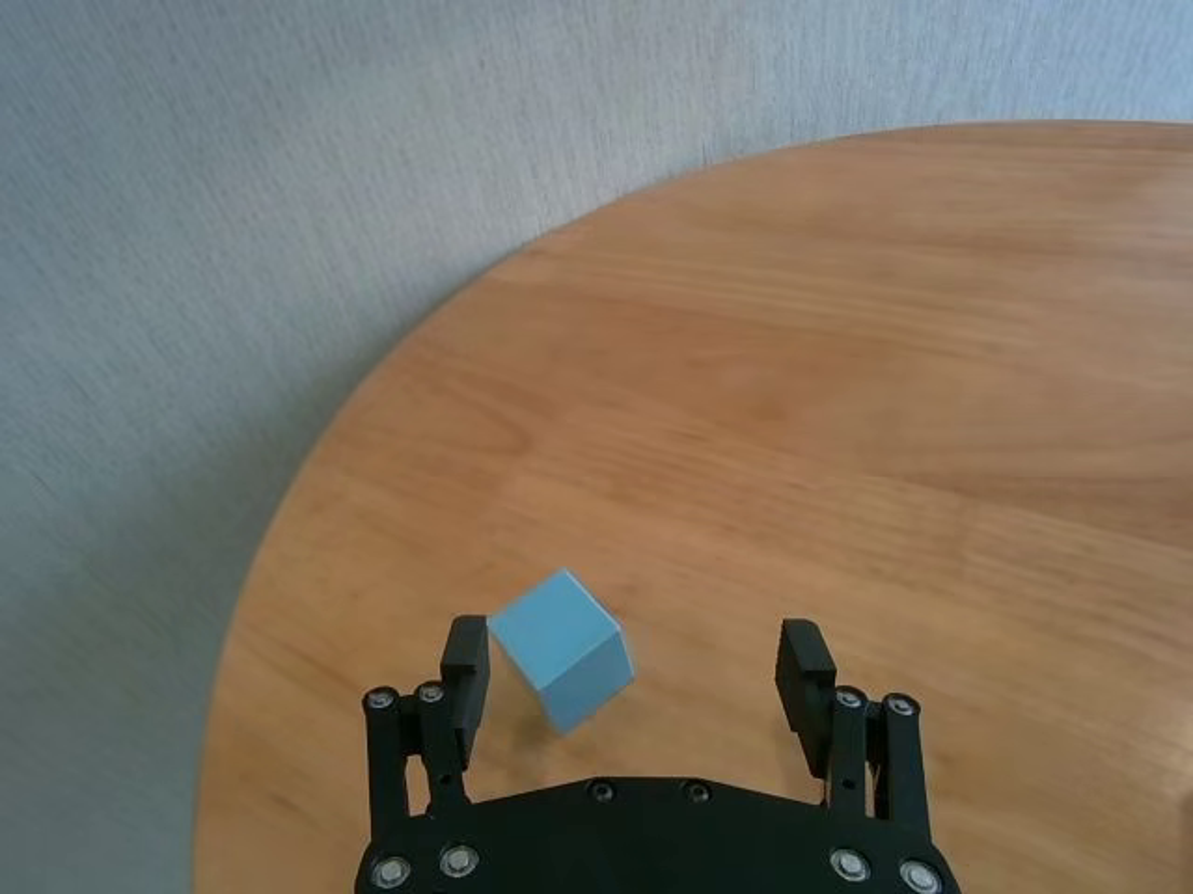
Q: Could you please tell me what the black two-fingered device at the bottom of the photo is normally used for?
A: Gripping and picking up objects
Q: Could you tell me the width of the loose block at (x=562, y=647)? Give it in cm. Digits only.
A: 3.0
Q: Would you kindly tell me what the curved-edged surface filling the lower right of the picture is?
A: It appears to be a wooden tabletop with a rounded edge.
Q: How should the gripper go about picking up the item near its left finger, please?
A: Please shift the gripper a little to the left so the item is centred between the fingers, then close them gently.
